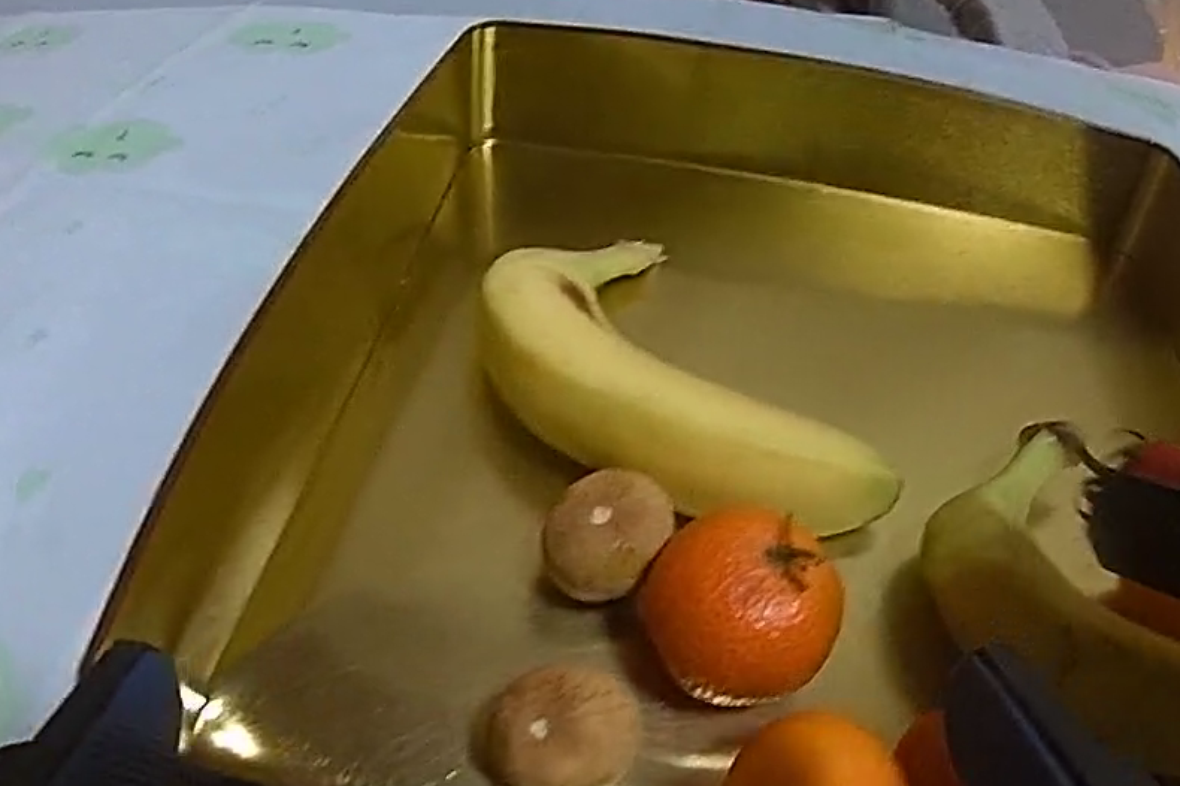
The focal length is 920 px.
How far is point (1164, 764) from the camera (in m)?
0.152
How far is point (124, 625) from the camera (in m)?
0.142
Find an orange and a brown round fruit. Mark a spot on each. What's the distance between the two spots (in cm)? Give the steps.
Orange: pixel (737, 605), depth ≈ 16.5 cm
Brown round fruit: pixel (563, 734), depth ≈ 15.5 cm
Offset across the image ≈ 3.8 cm
Depth offset = 16.5 - 15.5 = 1.0 cm
Straight-line distance = sqrt(offset across the image^2 + depth offset^2) = sqrt(3.8^2 + 1.0^2) = 3.9 cm
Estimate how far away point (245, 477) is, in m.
0.194
